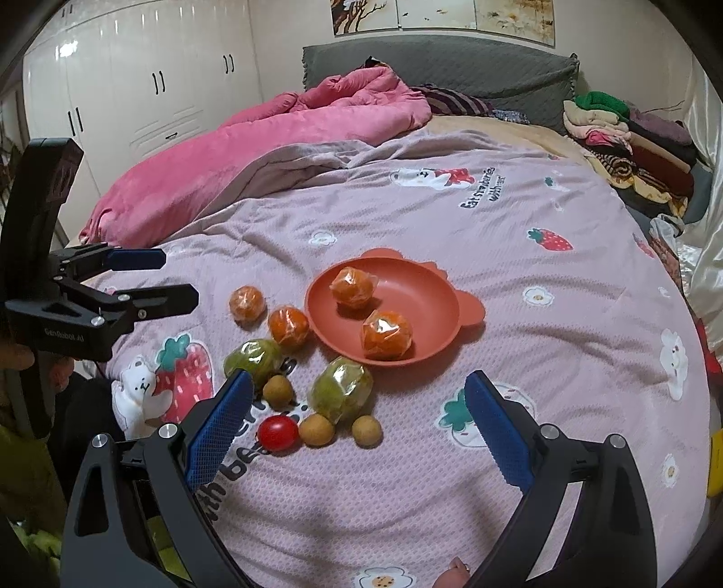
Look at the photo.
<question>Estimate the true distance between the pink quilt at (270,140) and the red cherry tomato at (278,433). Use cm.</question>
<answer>I get 56.6 centimeters.</answer>
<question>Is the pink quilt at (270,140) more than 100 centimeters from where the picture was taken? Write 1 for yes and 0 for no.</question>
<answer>0</answer>
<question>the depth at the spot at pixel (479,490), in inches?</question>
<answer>Roughly 5.6 inches.</answer>
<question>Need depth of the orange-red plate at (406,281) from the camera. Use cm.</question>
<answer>Roughly 28.9 centimeters from the viewpoint.</answer>
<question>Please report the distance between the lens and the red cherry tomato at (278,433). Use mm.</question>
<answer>Somewhere near 183 millimeters.</answer>
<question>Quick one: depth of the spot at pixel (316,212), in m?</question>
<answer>Approximately 0.405 meters.</answer>
